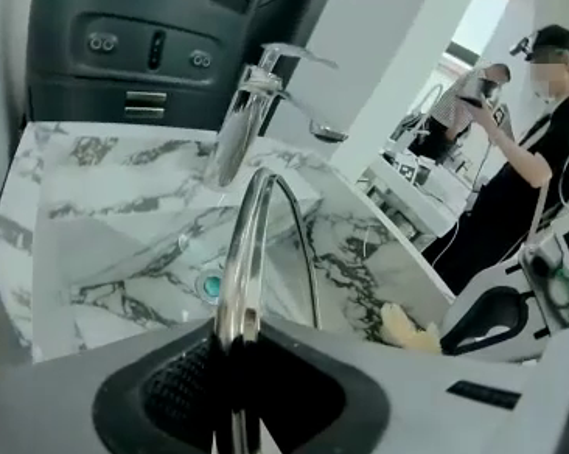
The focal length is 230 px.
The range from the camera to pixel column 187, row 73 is 469mm.
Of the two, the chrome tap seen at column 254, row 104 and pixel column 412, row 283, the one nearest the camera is the chrome tap seen at column 254, row 104.
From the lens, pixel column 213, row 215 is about 272mm away.
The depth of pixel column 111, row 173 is 210mm.
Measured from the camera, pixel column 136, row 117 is 460mm away.
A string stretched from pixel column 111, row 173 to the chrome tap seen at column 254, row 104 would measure 176mm.
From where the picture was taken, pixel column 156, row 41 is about 364mm away.
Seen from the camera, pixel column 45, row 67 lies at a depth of 261mm.
